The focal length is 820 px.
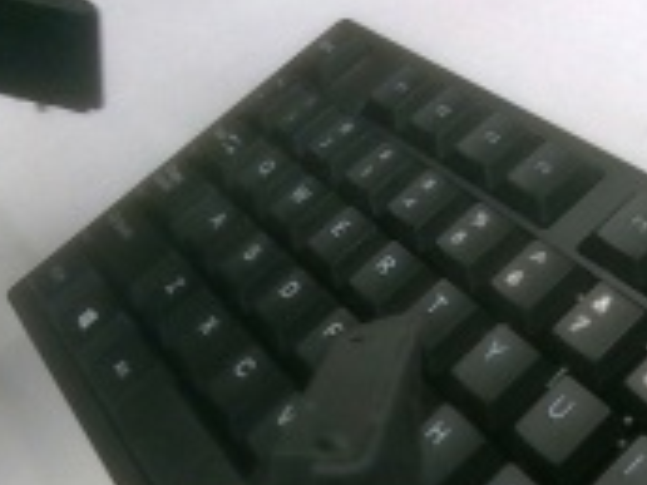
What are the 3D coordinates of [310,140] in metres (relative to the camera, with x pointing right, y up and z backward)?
(-0.002, 0.027, -0.228)

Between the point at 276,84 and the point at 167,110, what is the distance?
7.1cm

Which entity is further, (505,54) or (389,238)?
(505,54)

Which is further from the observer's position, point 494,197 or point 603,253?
point 494,197

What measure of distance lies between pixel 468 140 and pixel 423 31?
93 millimetres

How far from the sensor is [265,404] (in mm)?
175

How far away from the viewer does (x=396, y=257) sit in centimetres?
18.2

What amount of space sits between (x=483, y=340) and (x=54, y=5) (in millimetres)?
118

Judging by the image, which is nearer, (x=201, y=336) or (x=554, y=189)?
(x=554, y=189)

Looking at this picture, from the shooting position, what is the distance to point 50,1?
0.199 metres

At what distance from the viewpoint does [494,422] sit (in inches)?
5.76

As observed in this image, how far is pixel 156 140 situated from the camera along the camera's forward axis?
29.9cm

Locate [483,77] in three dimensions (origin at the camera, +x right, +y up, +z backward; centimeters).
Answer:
(4.9, 5.0, -24.9)

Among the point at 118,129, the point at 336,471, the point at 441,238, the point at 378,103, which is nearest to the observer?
the point at 336,471

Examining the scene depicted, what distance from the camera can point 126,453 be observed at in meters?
0.190

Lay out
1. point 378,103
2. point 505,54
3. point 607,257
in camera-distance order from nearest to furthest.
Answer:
1. point 607,257
2. point 378,103
3. point 505,54

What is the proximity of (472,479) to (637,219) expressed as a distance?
6.2 cm

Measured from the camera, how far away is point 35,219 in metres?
0.296

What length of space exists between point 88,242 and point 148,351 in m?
0.053

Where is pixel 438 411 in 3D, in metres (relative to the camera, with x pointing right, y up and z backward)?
(0.022, -0.032, -0.152)

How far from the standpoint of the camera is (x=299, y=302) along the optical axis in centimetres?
18.8

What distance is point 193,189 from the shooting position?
23.5cm
